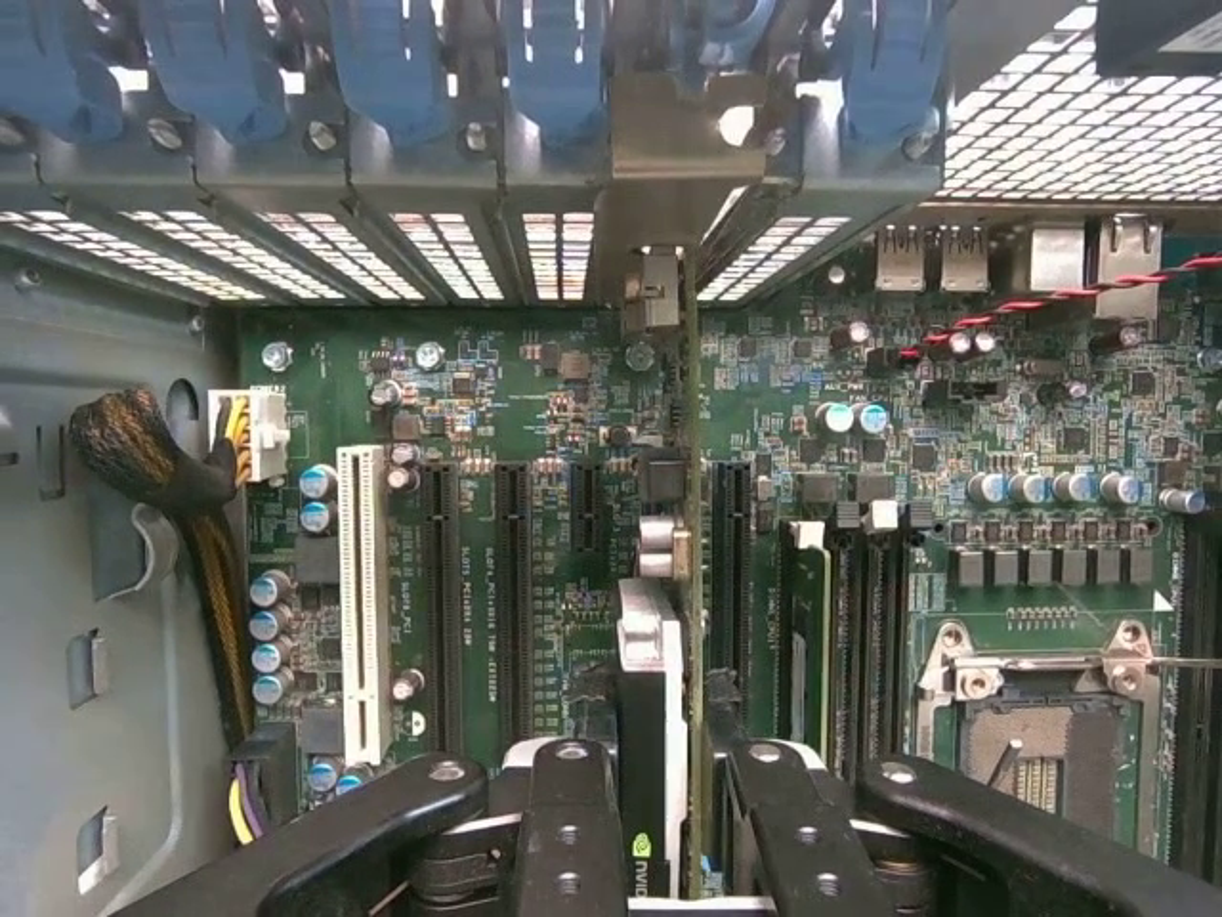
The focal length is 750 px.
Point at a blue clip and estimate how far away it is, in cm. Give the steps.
Position in the image: (384, 56)
Edge pixels: (340, 78), (440, 61)
Size in pixels = √((440 - 340)² + (78 - 61)²) = 101 px
Actual size ≈ 1.2 cm
Depth = focal length × actual size / size in pixels = 750 × 1.2 / 101 = 8.9 cm
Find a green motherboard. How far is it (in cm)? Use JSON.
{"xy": [516, 381], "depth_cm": 21.1}
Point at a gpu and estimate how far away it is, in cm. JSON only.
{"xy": [650, 667], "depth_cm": 13.7}
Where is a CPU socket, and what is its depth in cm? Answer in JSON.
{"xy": [1041, 707], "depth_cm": 22.3}
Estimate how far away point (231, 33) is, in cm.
8.5
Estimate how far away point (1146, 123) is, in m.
0.134
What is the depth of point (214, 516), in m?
0.185
